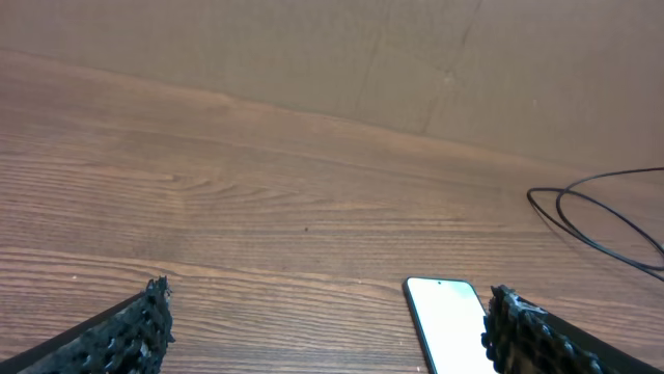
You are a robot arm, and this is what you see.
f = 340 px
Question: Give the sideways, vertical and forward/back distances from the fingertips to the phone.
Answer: Right: 0.107 m, then down: 0.169 m, then forward: 0.158 m

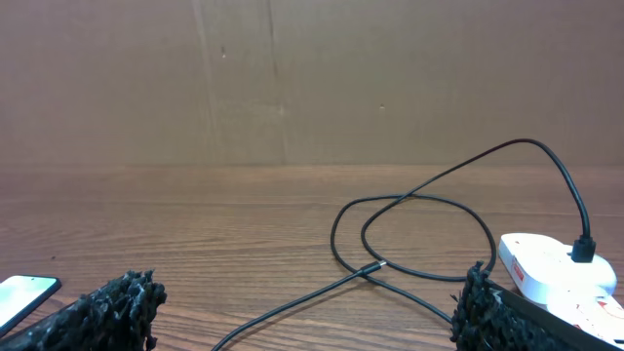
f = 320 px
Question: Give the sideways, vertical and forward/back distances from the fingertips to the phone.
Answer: Left: 0.328 m, then down: 0.202 m, then forward: 0.200 m

